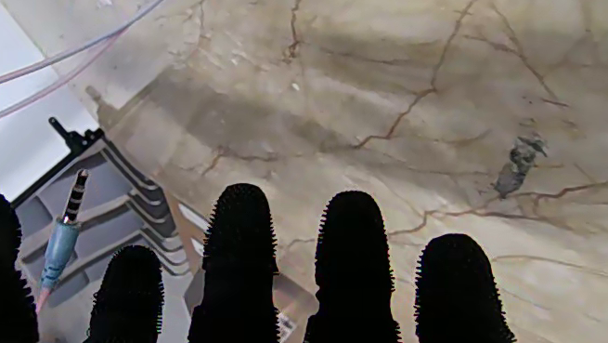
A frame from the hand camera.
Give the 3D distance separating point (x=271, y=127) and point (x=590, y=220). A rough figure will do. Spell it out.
Seven inches

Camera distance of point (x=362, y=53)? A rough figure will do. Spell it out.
Eight inches

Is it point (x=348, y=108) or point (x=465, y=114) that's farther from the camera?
Point (x=348, y=108)

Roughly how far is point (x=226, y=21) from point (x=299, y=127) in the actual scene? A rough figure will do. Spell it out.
Three inches

